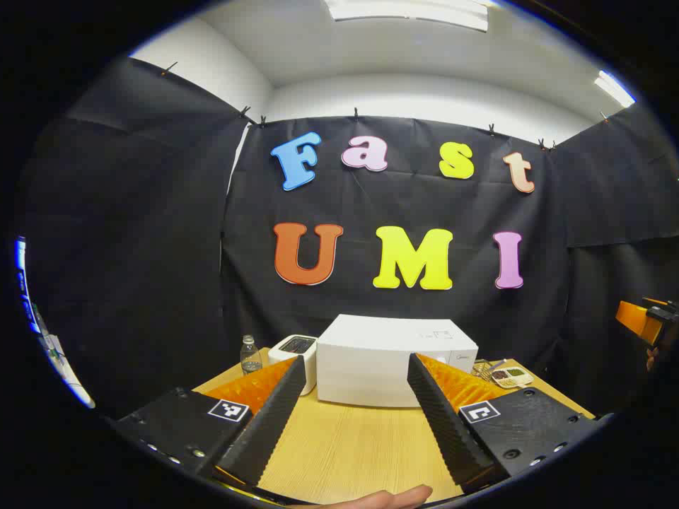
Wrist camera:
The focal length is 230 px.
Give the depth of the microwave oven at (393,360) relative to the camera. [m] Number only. 0.450
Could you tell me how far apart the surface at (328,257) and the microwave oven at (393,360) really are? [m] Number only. 0.571
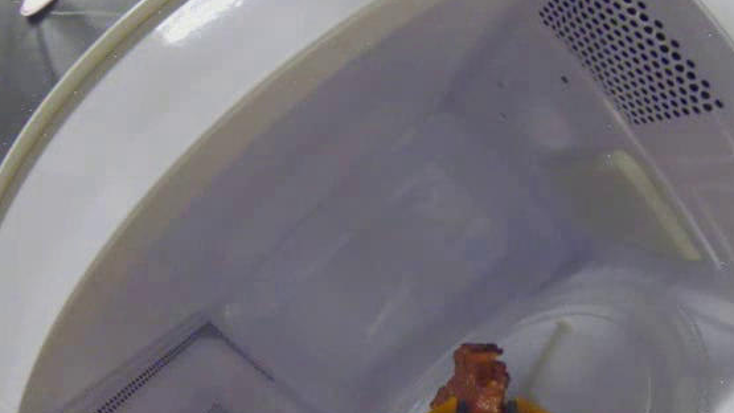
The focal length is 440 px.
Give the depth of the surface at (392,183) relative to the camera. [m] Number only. 0.292
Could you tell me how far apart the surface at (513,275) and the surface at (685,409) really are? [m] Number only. 0.189
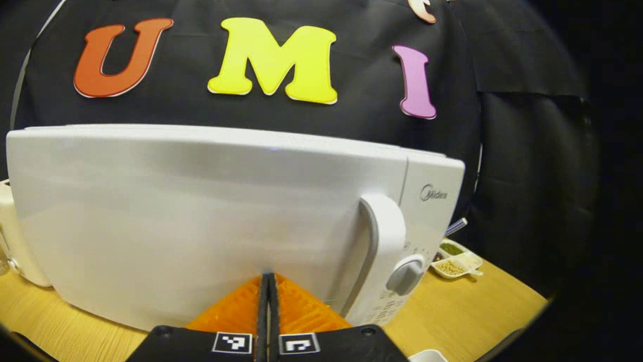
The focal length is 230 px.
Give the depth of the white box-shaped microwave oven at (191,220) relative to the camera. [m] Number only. 0.106
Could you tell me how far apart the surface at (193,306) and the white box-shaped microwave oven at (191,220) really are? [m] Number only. 0.088
